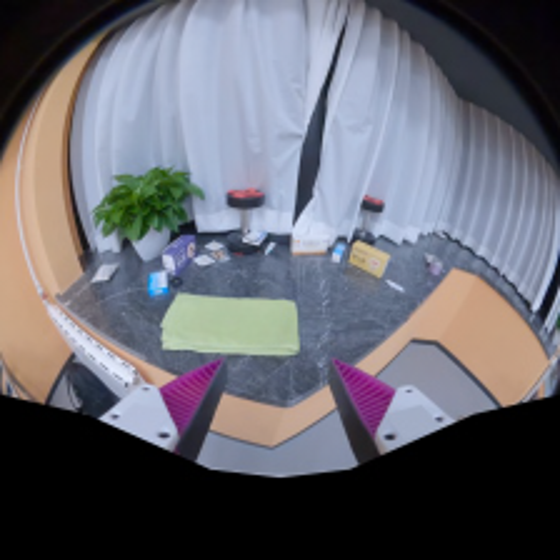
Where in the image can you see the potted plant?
[146, 206]
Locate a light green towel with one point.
[231, 326]
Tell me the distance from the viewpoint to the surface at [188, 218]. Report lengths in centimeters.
96.9 cm.
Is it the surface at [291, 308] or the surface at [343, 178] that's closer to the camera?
I'd say the surface at [291, 308].
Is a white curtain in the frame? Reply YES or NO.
YES
